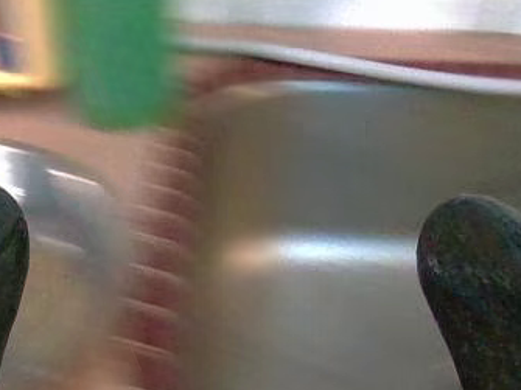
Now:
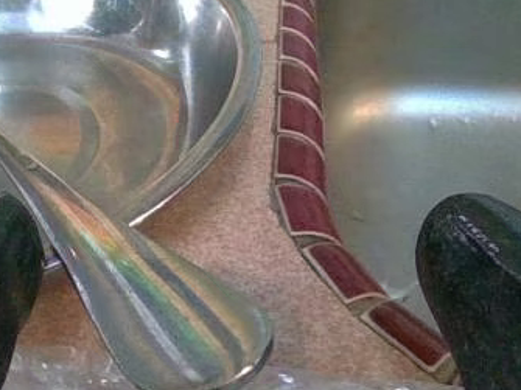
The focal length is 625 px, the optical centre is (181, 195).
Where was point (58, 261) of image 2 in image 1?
out of view
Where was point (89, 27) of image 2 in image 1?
out of view
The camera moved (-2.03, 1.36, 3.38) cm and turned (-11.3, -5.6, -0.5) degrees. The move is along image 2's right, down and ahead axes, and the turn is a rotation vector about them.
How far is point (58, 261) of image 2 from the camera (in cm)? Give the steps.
Match in image 1: out of view, so can't triangulate
Depth ≈ 11.9 cm
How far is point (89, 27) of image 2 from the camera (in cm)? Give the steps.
Match in image 1: out of view, so can't triangulate
Depth ≈ 20.4 cm
